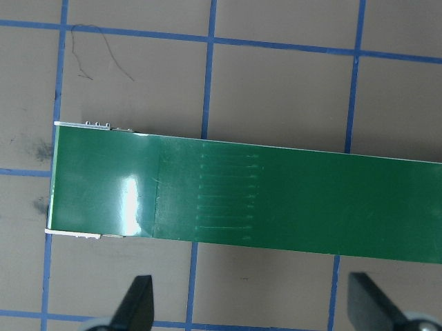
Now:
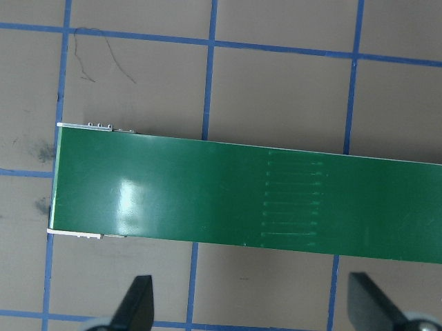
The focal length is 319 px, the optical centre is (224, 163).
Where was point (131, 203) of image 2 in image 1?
[130, 202]
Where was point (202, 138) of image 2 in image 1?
[202, 137]
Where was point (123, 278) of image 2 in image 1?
[123, 278]
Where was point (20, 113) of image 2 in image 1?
[17, 111]
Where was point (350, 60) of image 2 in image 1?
[352, 57]
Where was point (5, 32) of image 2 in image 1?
[1, 29]
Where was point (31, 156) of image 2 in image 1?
[29, 155]
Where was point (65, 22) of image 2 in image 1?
[62, 19]
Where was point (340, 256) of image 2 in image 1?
[340, 257]
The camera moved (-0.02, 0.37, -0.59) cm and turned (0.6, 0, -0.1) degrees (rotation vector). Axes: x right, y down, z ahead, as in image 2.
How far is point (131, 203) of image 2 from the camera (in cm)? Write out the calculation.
Same point in image 1: (130, 202)
Lens distortion: small
Without the rotation = (130, 202) rotated by (-0.6, 0, 0.1) degrees = (130, 205)
Disparity in y = 205 − 203 = 2 px, too small to triangulate
Estimated depth ≈ 46.1 cm
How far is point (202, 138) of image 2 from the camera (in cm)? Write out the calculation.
Same point in image 1: (202, 137)
Lens distortion: small
Without the rotation = (202, 137) rotated by (-0.6, 0, 0.1) degrees = (202, 140)
Disparity in y = 140 − 138 = 2 px, too small to triangulate
Estimated depth ≈ 53.3 cm
